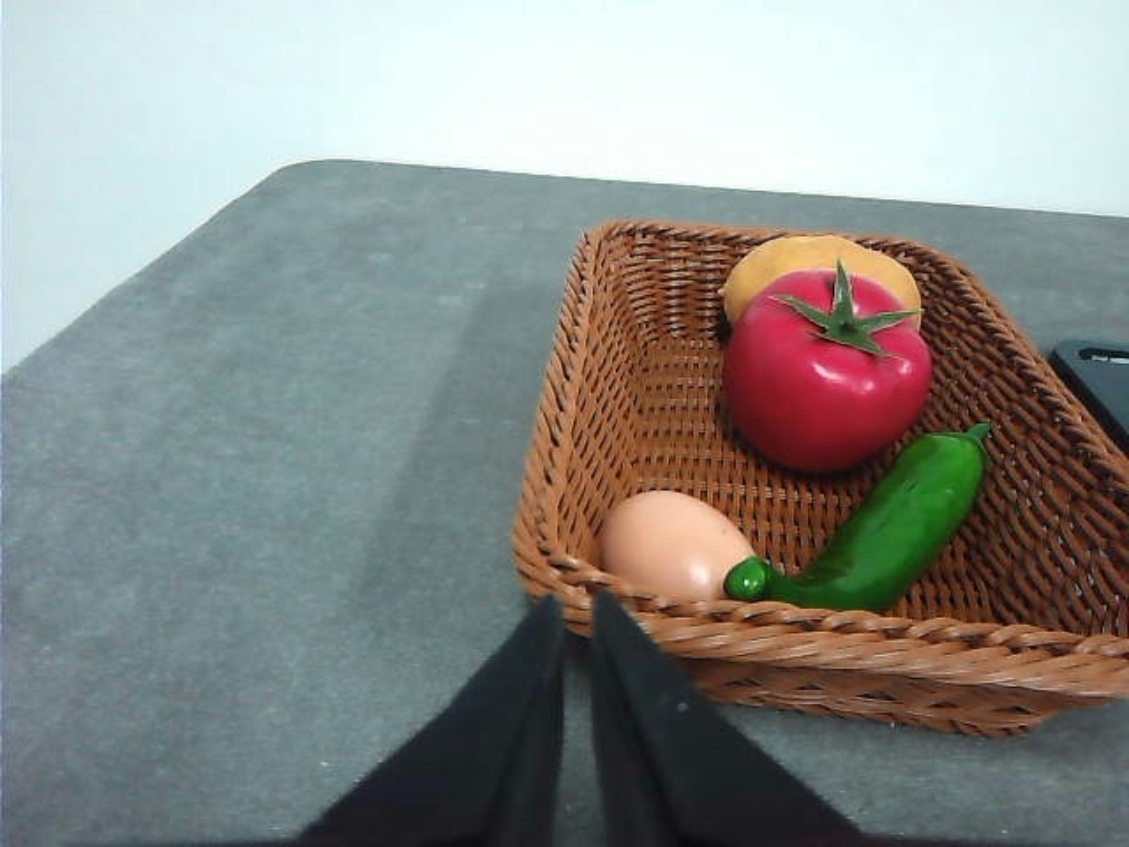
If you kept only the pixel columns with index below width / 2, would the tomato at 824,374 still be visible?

no

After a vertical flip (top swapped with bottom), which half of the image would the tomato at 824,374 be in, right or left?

right

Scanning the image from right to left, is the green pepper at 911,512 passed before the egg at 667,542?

yes

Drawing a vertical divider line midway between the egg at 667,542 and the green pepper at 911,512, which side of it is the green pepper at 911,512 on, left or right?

right

